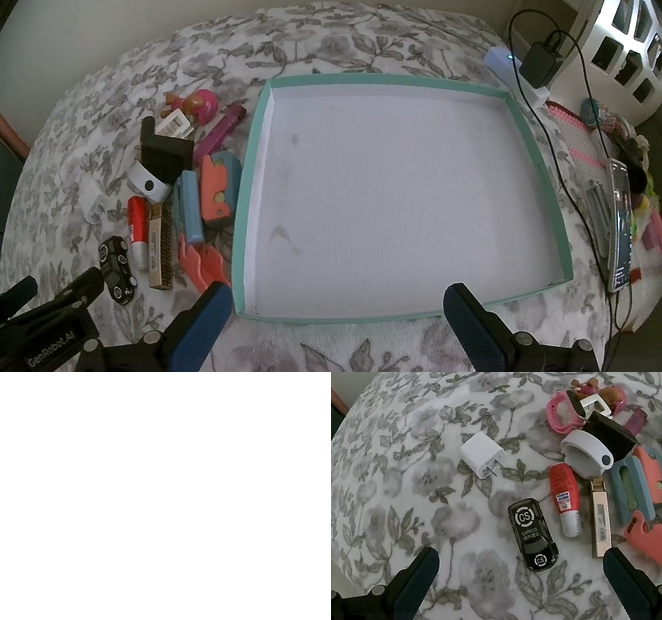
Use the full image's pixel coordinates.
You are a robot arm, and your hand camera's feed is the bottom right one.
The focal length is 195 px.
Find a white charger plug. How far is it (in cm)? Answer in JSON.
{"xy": [481, 456], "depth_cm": 20.9}
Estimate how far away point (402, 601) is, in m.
0.06
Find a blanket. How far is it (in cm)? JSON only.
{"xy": [425, 465], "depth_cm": 25.2}
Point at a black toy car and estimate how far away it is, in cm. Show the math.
Pixel: (532, 538)
Edges: (519, 501), (546, 570)
Size in the image = sqrt((546 - 519)^2 + (570 - 501)^2) = 74 px
Actual size: about 7.0 cm
Distance = focal length * actual size / size in the image = 195 * 7.0 / 74 = 18.4 cm
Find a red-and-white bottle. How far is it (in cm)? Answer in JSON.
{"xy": [564, 498], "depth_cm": 18.2}
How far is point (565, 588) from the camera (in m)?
0.17
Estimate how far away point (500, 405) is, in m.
0.27
